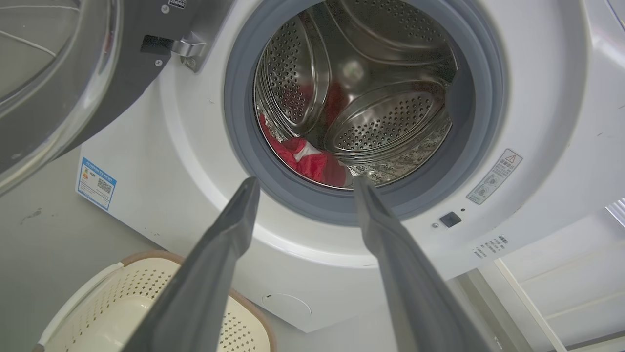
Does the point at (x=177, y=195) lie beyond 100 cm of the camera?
No.
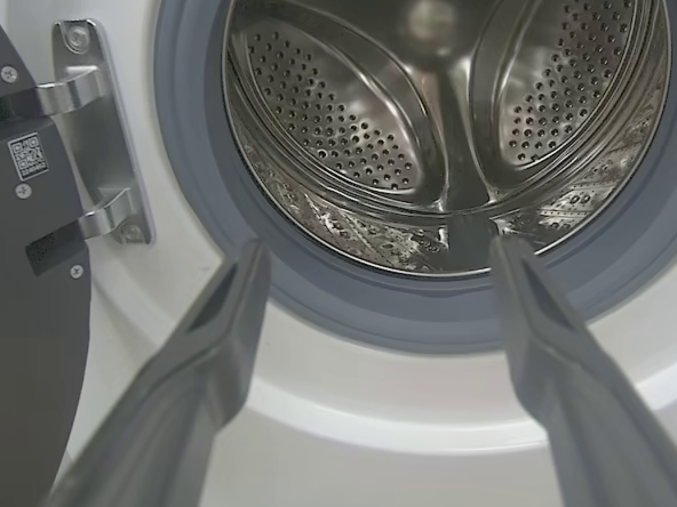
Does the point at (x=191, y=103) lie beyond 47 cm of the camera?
No.
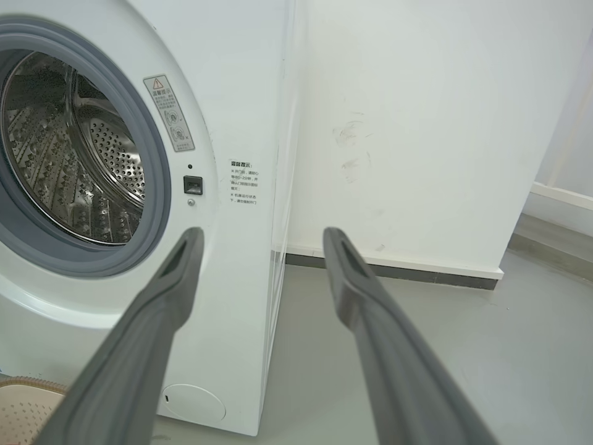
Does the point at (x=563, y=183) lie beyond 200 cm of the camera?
No.
